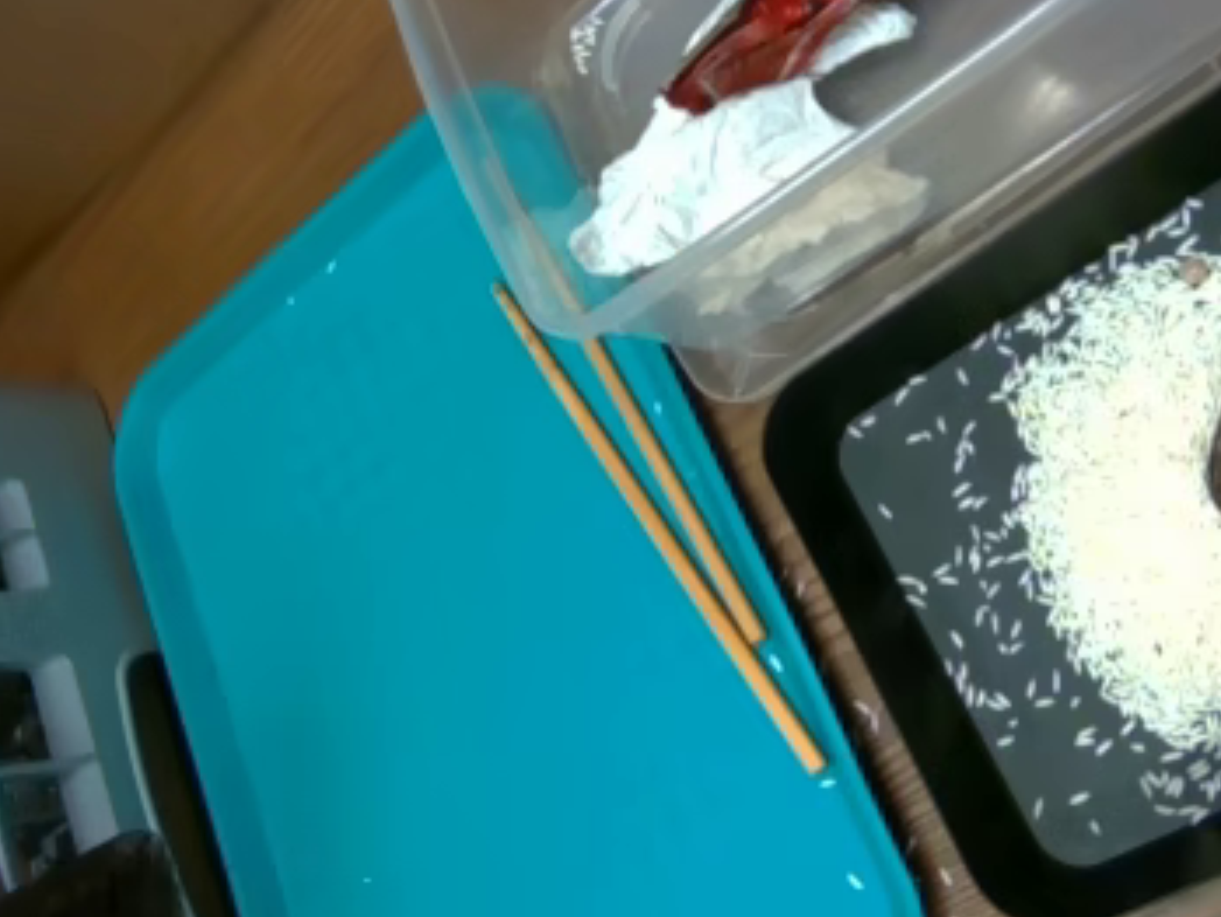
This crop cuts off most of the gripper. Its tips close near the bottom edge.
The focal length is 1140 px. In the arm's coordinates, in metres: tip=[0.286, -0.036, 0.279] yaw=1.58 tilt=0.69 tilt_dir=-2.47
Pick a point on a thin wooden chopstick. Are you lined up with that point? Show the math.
Thin wooden chopstick: pixel (617, 474)
Spot straight below the gripper: (1145, 674)
Gap right in the image ≈ -0.191 m
Gap up in the image ≈ 0.070 m
Image right, in the arm's axes = (cos(yaw), sin(yaw)) = (cos(1.58), sin(1.58)) = (-0.009, 1.000)
Image up, in the arm's axes = (-sin(yaw), cos(yaw)) = (-1.000, -0.009)
Move = gap right * image right + gap up * image up = -0.191 * (-0.009, 1.000) + 0.070 * (-1.000, -0.009) = (-0.068, -0.192) m
Goal = tip + move = (0.286, -0.036) + (-0.068, -0.192) = (0.218, -0.228) m
Length of the move = sqrt((-0.068)^2 + (-0.192)^2) = 0.204 m
Lined up (within 0.02 m)? 0.204 >= 0.02, so no
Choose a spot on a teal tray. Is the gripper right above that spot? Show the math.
Teal tray: pixel (579, 911)
Spot straight below the gripper: (1145, 674)
Gap right in the image ≈ -0.209 m
Gap up in the image ≈ -0.098 m
Image right, in the arm's axes = (cos(yaw), sin(yaw)) = (cos(1.58), sin(1.58)) = (-0.009, 1.000)
Image up, in the arm's axes = (-sin(yaw), cos(yaw)) = (-1.000, -0.009)
Move = gap right * image right + gap up * image up = -0.209 * (-0.009, 1.000) + (-0.098) * (-1.000, -0.009) = (0.100, -0.208) m
Goal = tip + move = (0.286, -0.036) + (0.100, -0.208) = (0.386, -0.244) m
Length of the move = sqrt(0.100^2 + (-0.208)^2) = 0.231 m
Lined up (within 0.02 m)? 0.231 >= 0.02, so no
